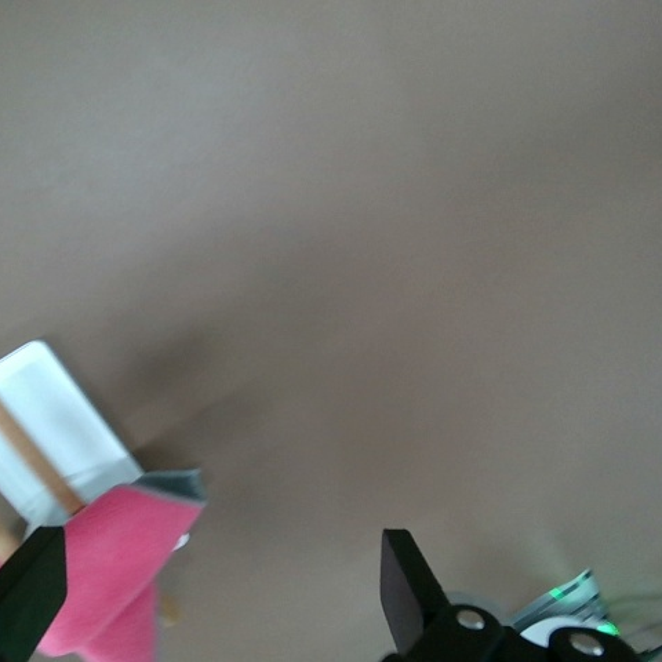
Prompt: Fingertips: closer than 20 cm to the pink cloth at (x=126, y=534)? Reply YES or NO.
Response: NO

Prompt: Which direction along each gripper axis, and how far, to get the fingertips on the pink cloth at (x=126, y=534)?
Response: left by 8.8 cm; down by 10.1 cm; forward by 21.6 cm

